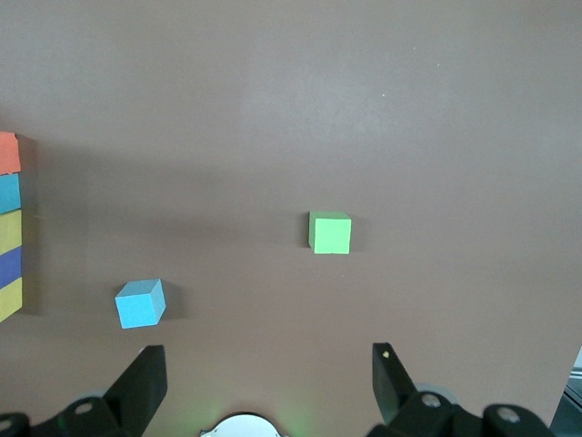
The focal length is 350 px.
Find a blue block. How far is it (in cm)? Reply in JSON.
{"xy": [140, 302], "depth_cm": 57.8}
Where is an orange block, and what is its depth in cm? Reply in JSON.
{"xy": [9, 143], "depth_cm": 54.5}
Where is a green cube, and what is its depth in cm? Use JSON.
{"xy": [330, 227], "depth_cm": 57.2}
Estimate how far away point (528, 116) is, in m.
0.607
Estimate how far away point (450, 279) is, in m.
0.673
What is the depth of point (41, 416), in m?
0.686
